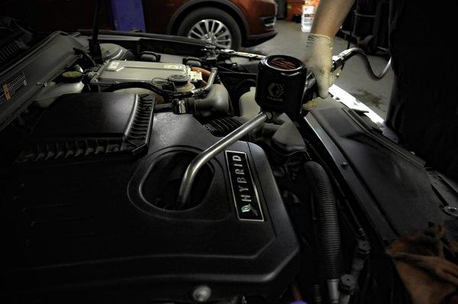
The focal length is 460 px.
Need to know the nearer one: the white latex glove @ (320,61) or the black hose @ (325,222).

The black hose.

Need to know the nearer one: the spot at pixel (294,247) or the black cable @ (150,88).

The spot at pixel (294,247).

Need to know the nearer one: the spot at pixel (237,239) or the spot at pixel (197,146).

The spot at pixel (237,239).

